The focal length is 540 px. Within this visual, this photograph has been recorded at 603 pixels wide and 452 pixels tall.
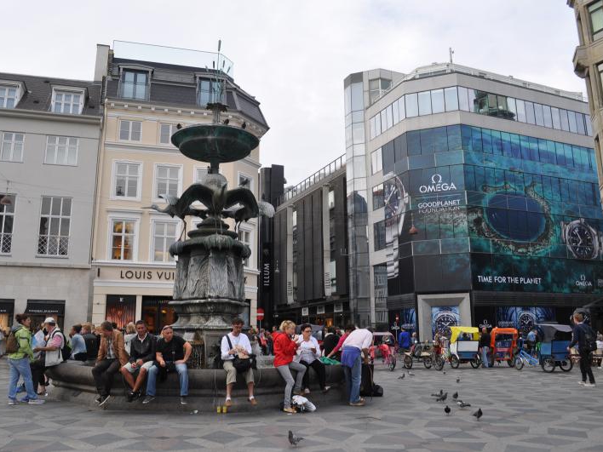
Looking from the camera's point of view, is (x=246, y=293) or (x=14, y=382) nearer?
(x=14, y=382)

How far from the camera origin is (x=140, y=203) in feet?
107

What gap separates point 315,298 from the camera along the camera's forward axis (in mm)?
56253

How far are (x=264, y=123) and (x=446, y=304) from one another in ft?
60.3

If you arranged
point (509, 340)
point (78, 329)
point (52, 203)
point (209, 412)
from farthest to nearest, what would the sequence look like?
1. point (52, 203)
2. point (509, 340)
3. point (78, 329)
4. point (209, 412)

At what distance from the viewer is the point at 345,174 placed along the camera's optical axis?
176 feet

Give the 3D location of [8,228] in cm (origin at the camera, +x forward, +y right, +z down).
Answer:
(3037, -1657, 14)

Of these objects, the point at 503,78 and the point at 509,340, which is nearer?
the point at 509,340

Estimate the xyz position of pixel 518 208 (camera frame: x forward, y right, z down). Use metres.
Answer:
(41.70, 16.57, -1.37)

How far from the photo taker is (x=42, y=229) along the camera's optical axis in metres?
31.0

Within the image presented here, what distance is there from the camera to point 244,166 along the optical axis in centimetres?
3519

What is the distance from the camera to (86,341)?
41.7ft

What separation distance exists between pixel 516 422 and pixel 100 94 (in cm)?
3336

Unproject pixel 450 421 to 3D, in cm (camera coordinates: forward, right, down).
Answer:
(847, 231, 305)

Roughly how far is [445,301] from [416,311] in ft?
7.21

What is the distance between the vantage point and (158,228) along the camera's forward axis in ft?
107

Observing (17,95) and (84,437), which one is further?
(17,95)

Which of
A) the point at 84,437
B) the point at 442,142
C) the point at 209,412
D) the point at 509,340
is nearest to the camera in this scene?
the point at 84,437

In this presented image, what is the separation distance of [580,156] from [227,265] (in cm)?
4278

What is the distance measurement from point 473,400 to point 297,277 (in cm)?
4981

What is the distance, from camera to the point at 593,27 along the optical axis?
2582cm

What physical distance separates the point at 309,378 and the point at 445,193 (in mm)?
32372

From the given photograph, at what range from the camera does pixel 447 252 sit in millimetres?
39566
